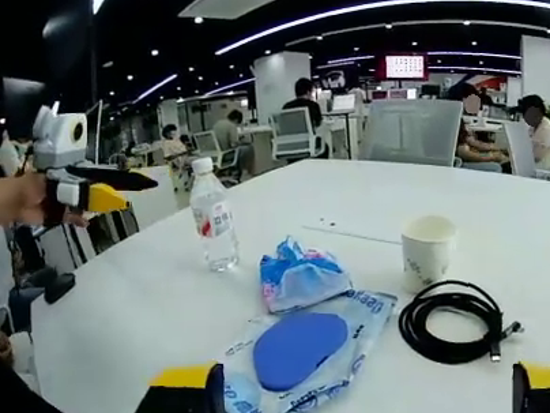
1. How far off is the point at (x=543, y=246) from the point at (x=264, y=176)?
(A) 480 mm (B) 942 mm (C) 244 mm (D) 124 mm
(B)
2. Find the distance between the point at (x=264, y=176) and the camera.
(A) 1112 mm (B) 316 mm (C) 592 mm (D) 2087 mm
(A)
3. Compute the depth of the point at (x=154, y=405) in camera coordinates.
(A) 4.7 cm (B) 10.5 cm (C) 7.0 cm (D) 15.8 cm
(C)
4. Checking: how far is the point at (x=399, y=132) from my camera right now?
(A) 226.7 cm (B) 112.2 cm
(B)
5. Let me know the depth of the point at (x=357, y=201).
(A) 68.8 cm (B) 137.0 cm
(A)
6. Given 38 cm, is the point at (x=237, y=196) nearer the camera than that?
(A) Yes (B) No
(B)
